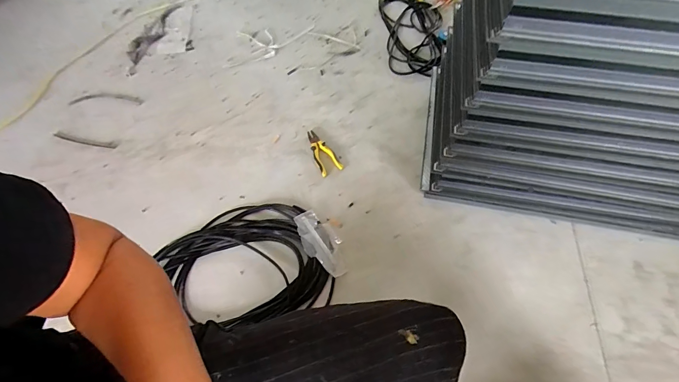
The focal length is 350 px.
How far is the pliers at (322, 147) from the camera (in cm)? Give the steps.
Opposite edges: (307, 133), (327, 174)
Physical size parallel to the image plane ≈ 15.0 cm
Apparent size = √((327 − 307)² + (174 − 133)²) = 46 px
Depth = focal length × physical size ÷ apparent size = 350 × 15.0 ÷ 46 = 114.1 cm
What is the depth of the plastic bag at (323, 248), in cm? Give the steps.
Opposite edges: (299, 214), (344, 274)
Physical size parallel to the image plane ≈ 20.6 cm
Apparent size = √((344 − 299)² + (274 − 214)²) = 75 px
Depth = focal length × physical size ÷ apparent size = 350 × 20.6 ÷ 75 = 96.1 cm
